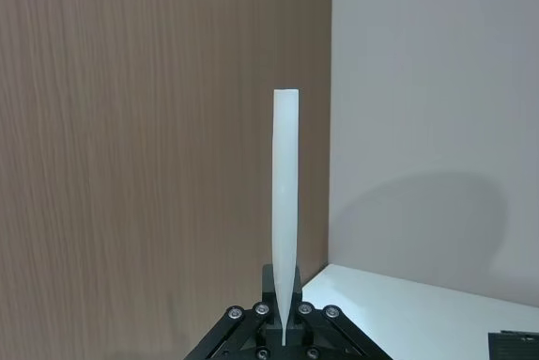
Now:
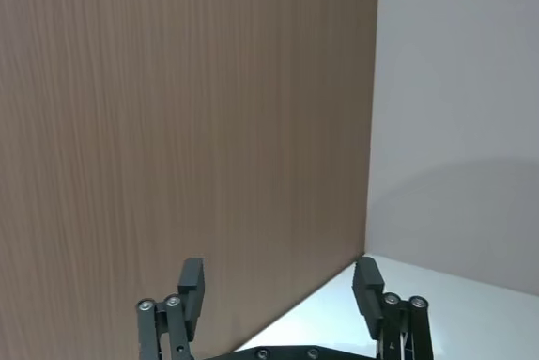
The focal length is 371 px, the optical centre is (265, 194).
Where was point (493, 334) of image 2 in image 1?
[441, 336]
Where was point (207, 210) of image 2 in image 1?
[176, 227]
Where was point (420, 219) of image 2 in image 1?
[377, 229]
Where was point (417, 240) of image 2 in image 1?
[374, 249]
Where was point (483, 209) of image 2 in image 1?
[432, 220]
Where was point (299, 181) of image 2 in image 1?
[263, 197]
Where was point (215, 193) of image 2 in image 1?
[183, 211]
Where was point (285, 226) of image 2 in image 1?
[251, 240]
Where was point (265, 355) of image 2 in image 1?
on the gripper
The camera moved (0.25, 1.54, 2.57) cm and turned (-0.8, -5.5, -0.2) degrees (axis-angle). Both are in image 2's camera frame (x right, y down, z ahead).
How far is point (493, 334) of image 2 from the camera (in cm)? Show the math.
Same point in image 1: (441, 336)
Lens distortion: small
Corrected for the turn = (441, 336) rotated by (0.8, 5.5, 0.2) degrees = (485, 338)
Parallax in x = 485 - 493 = -8 px, too small to triangulate
Estimated depth: about 54.0 cm
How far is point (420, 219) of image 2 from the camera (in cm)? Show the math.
Same point in image 1: (377, 229)
Lens distortion: small
Corrected for the turn = (377, 229) rotated by (0.8, 5.5, 0.2) degrees = (417, 225)
Parallax in y = 225 - 219 = 6 px, too small to triangulate
Estimated depth: about 74.1 cm
